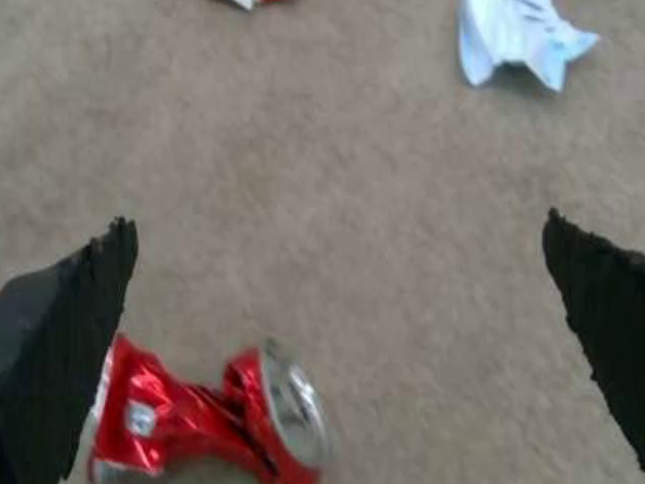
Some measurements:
The point at (342, 303) further away than the point at (533, 90)? (yes/no)

no

Would you say the point at (414, 292) is behind the point at (263, 420), depth-wise, from the camera's view? (yes/no)

yes

What's the z-distance of the point at (597, 185) from the camera? Tell me briefly.

About 35.4 centimeters from the camera.

How far back from the lens is the point at (227, 150)? Tell me briefly.

Roughly 37.1 centimeters.

Quick check: how far is the point at (533, 90) from the point at (414, 292)? Tell me briefly.

roughly 18.5 centimeters

How far does the camera sit from the point at (237, 163)? Tell me briefly.

The depth is 36.4 centimeters.

How far would I have to move to get from the point at (227, 150) to the point at (263, 420) in a straight line? Tell me briefly.

~19.2 centimeters

